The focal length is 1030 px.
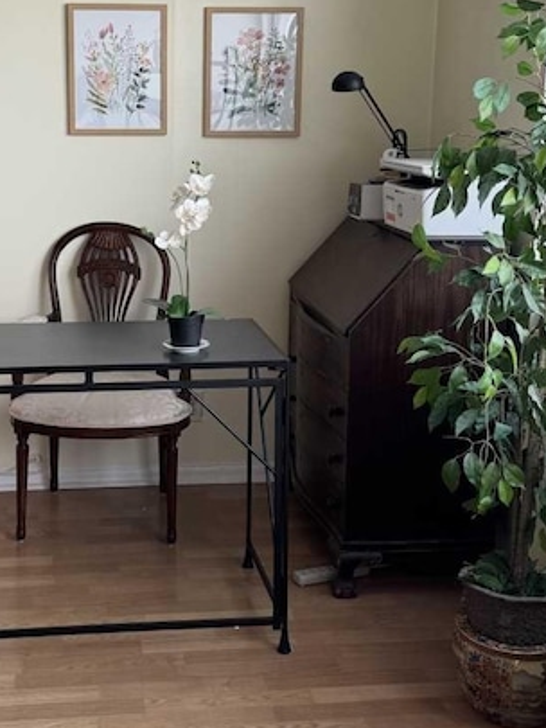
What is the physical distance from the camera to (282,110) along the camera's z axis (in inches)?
149

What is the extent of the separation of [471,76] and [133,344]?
5.11ft

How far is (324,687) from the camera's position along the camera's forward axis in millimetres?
2737

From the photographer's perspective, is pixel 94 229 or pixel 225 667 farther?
pixel 94 229

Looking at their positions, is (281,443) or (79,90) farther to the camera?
(79,90)

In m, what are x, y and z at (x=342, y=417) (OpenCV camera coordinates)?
(0.20, 0.15, 3.14)

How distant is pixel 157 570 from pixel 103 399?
561 millimetres

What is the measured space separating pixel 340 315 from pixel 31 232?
1246mm

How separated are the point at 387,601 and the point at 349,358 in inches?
29.0

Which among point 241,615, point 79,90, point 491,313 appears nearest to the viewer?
point 491,313

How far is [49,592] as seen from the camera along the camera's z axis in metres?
3.14

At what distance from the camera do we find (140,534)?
357cm

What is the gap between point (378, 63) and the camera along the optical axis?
379 cm

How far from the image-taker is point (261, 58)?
3712 mm

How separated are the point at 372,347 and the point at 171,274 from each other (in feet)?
3.50

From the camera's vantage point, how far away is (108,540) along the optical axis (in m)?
3.51

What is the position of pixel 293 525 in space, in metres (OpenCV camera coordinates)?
(0.06, 0.56, 3.74)

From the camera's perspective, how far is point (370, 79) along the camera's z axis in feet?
12.5

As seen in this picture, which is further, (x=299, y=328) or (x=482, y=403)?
(x=299, y=328)

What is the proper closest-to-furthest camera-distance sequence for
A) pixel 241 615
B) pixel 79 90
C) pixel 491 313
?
pixel 491 313, pixel 241 615, pixel 79 90

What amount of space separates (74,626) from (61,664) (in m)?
0.13

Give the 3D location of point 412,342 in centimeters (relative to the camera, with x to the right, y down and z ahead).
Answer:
(33, -6, 257)

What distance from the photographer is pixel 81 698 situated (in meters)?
2.62
